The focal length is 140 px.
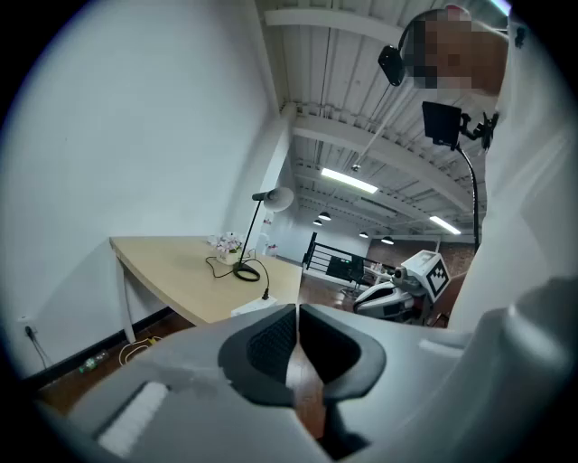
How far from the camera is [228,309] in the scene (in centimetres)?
36.2

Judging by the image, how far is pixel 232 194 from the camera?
4.644 feet

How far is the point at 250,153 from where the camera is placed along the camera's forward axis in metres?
1.454

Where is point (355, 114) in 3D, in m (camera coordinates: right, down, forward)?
(0.961, -1.790, 1.536)

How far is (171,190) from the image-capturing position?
70.8 cm

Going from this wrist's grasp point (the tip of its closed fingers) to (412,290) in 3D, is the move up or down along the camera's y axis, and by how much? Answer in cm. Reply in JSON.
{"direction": "down", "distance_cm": 4.8}

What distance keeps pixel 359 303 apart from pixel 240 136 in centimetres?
161.3

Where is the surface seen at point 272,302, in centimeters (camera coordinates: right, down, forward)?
(-6.3, 23.3, 43.5)

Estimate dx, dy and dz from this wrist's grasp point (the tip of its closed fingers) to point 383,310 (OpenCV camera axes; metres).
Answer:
(0.157, 0.083, 0.088)

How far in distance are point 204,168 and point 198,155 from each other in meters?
0.121

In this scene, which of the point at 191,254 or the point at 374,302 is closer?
the point at 374,302

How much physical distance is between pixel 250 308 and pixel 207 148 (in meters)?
1.156

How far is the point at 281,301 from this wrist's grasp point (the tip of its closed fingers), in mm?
447

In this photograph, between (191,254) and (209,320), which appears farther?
(191,254)

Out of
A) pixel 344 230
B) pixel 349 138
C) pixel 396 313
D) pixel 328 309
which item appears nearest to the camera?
pixel 328 309

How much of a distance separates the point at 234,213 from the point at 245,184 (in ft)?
1.269

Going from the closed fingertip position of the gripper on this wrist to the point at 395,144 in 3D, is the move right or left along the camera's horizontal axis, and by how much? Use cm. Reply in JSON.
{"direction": "right", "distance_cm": 167.2}

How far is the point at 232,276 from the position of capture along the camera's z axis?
0.578 m

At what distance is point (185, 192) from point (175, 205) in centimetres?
12.4

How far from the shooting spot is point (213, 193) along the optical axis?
112.9 centimetres

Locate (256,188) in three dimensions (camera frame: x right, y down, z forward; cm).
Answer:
(-40.3, -54.4, 155.1)

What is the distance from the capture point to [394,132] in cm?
151.0

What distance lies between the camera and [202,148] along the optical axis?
0.830 meters

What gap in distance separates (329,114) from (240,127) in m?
1.478

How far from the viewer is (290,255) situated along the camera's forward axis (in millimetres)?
4221

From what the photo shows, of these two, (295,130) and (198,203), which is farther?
(295,130)

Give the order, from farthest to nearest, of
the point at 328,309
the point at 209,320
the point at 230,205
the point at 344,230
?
the point at 344,230
the point at 230,205
the point at 209,320
the point at 328,309
